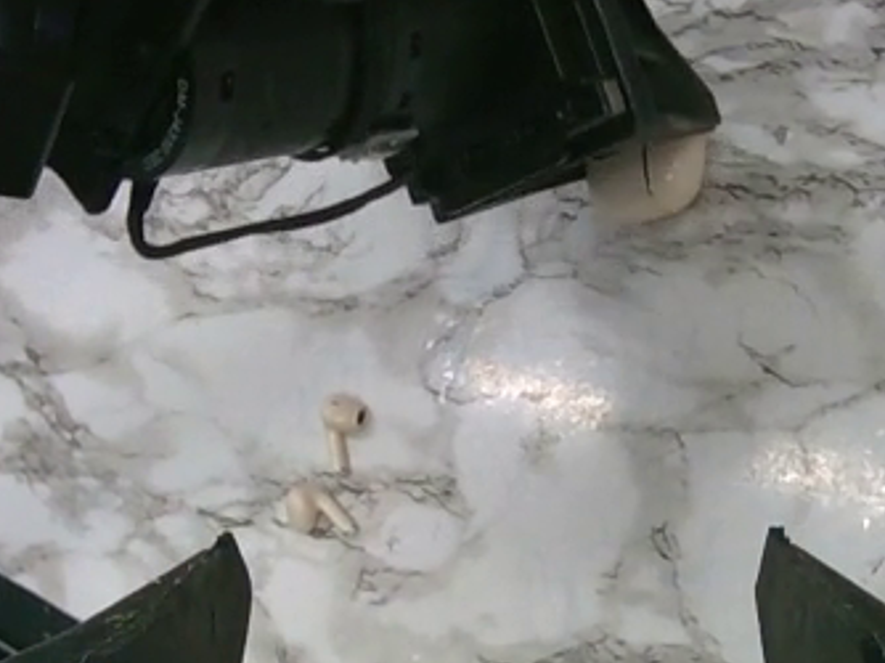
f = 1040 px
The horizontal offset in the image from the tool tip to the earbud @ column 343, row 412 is 7.2 centimeters left.
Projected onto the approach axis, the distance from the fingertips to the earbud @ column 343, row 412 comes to 19.4 centimeters.
